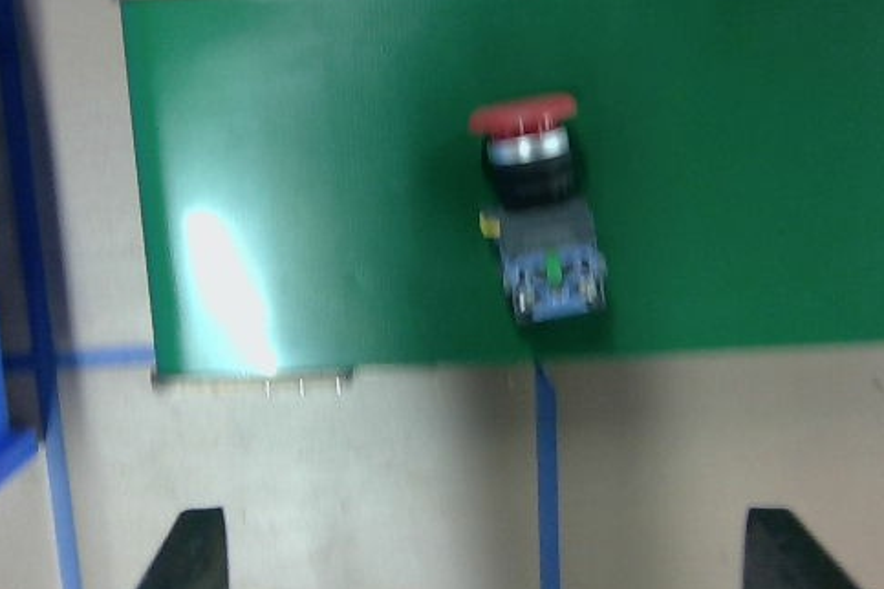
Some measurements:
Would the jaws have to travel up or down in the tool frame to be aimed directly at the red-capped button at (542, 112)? In gripper coordinates, pointing straight at the red-capped button at (542, 112) requires the gripper to move up.
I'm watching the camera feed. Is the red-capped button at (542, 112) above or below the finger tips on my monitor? In the image, the red-capped button at (542, 112) is above the finger tips.
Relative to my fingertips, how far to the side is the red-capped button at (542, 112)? For the red-capped button at (542, 112): 2.9 centimeters to the right.
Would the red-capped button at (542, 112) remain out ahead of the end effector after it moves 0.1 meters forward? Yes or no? yes
